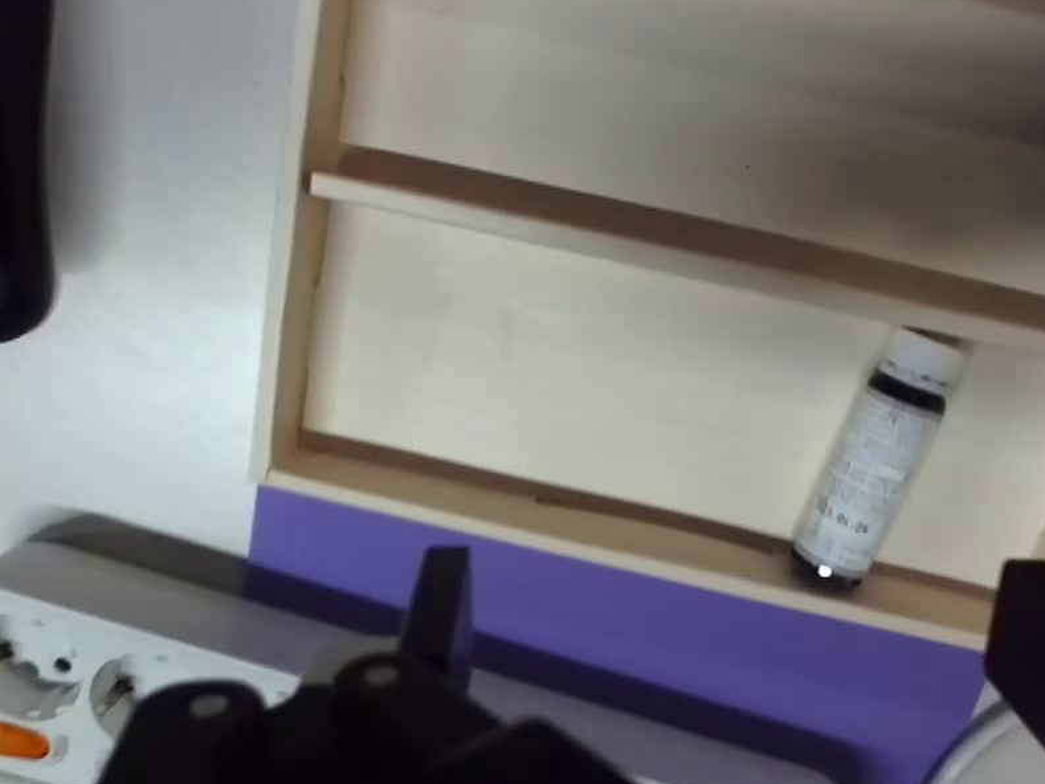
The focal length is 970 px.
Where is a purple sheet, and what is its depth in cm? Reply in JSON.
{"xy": [864, 686], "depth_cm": 34.5}
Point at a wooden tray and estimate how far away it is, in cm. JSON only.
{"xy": [635, 196], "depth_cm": 28.9}
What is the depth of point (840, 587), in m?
0.309
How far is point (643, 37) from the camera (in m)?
0.273
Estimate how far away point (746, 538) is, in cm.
32.3
